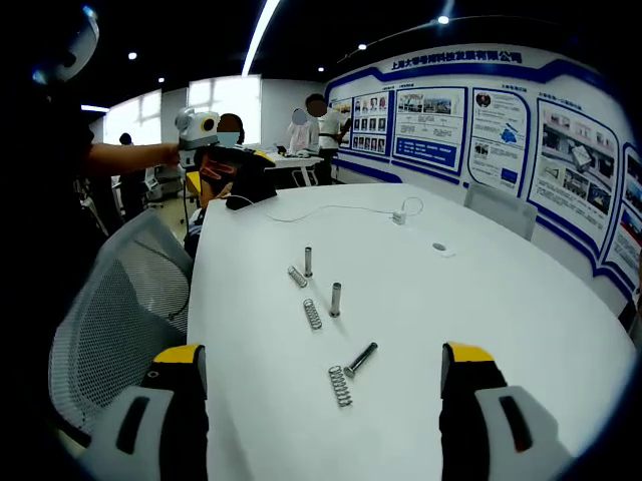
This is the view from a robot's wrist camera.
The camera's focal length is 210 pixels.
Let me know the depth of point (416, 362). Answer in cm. around 23.4 cm
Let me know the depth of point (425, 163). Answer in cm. around 231.3 cm
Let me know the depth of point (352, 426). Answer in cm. around 16.4 cm
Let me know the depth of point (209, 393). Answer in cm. around 18.0 cm
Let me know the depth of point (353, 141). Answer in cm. around 362.8 cm
